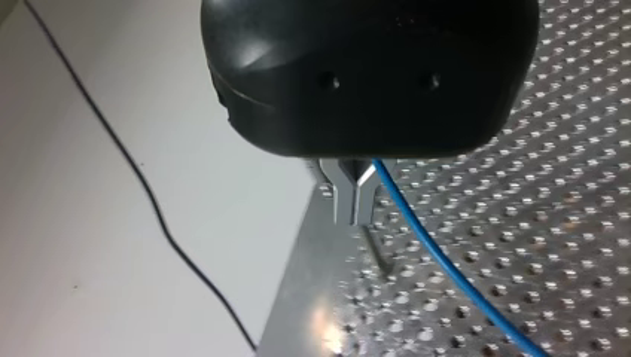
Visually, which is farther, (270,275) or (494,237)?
(270,275)

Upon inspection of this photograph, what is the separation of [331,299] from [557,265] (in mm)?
154

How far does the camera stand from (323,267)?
34.2cm

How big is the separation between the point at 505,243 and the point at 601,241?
0.195 ft

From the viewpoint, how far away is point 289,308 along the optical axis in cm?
33.3

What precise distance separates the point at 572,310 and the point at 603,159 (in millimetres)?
116

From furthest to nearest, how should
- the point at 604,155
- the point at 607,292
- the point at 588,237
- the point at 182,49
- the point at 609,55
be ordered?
1. the point at 182,49
2. the point at 609,55
3. the point at 604,155
4. the point at 588,237
5. the point at 607,292

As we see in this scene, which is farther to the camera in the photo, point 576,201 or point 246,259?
point 246,259

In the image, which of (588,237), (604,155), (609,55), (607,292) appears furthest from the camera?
(609,55)

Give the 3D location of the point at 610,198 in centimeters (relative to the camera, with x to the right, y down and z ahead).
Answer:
(20.0, 0.4, 31.2)

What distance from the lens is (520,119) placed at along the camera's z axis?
361mm

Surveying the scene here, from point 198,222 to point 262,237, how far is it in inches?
2.64

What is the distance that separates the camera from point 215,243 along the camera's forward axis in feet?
1.278

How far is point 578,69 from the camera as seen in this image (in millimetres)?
371

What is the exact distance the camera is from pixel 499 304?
296mm

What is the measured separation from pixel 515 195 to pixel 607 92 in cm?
11.7

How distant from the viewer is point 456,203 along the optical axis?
1.114 feet

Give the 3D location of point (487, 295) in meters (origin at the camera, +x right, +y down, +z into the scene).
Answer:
(0.111, 0.068, 0.301)

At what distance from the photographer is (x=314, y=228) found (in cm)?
36.0

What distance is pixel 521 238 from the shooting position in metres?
0.314

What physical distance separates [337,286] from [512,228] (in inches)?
5.16

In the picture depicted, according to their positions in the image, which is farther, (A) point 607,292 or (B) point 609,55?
(B) point 609,55

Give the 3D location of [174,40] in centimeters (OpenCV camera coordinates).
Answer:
(-17.9, -18.6, 55.7)
